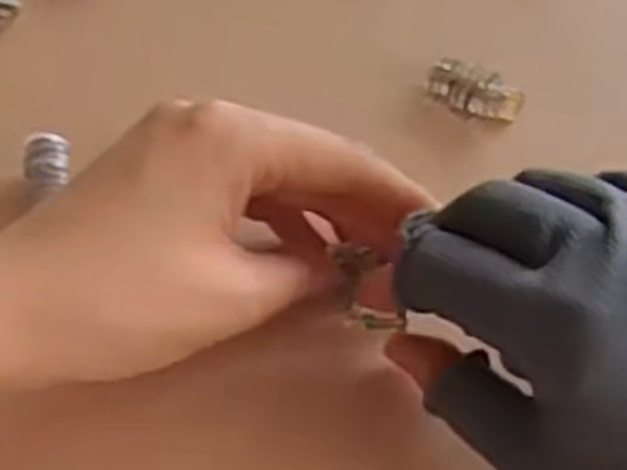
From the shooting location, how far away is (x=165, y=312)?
0.266 metres

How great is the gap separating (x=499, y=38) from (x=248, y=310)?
0.637ft

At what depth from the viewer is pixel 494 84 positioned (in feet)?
1.246

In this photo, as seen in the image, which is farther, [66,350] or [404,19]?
[404,19]

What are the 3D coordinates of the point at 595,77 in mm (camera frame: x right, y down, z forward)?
(110, -61, 419)

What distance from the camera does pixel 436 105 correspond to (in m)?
0.392

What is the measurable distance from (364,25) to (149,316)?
0.644 ft

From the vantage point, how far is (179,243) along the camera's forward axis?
0.874 feet

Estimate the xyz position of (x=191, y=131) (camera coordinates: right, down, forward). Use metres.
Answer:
(-0.031, -0.026, 0.273)

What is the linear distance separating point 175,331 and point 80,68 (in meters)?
0.163

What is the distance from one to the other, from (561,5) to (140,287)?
0.247 meters

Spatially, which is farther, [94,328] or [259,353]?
[259,353]

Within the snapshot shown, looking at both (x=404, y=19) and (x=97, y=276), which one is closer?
(x=97, y=276)

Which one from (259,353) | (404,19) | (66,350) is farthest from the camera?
(404,19)

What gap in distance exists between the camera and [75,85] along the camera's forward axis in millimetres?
393

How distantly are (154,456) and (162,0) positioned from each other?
19.7 cm

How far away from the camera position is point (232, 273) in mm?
277

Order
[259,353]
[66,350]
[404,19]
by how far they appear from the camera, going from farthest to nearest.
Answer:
[404,19]
[259,353]
[66,350]

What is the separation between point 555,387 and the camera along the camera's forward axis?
0.805ft

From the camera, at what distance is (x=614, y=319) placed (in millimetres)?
237

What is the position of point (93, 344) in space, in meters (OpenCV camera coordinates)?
(-0.054, 0.027, 0.257)

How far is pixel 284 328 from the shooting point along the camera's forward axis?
32.0 centimetres
